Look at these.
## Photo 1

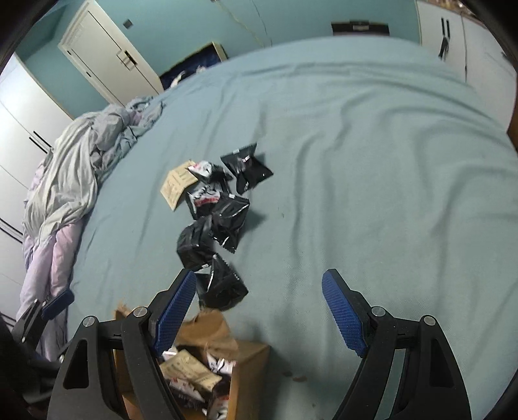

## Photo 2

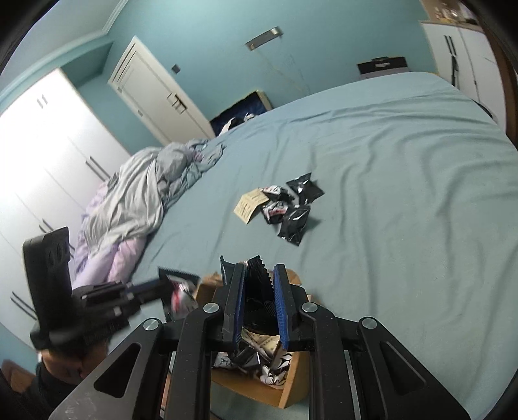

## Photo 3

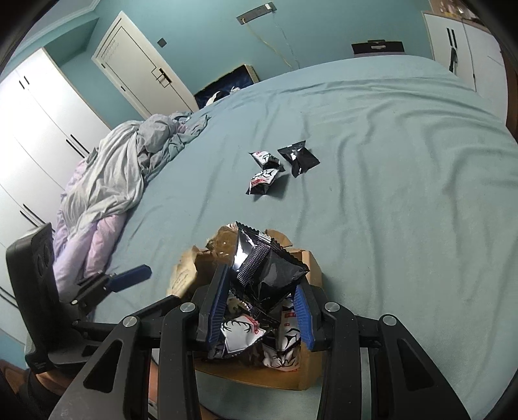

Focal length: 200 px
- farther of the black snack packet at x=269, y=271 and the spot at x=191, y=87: spot at x=191, y=87
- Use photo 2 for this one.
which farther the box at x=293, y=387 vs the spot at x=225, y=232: spot at x=225, y=232
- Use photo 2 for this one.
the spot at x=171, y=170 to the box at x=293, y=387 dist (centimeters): 85.5
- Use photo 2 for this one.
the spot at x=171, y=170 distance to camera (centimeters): 79.2
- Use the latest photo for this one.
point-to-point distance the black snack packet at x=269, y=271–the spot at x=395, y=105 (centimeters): 46.4
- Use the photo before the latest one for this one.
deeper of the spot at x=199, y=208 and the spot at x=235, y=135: spot at x=235, y=135
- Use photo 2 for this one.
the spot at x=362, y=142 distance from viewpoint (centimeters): 39.8
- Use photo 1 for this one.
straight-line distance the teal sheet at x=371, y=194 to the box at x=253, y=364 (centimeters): 21.7
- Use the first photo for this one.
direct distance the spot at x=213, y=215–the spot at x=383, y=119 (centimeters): 29.5
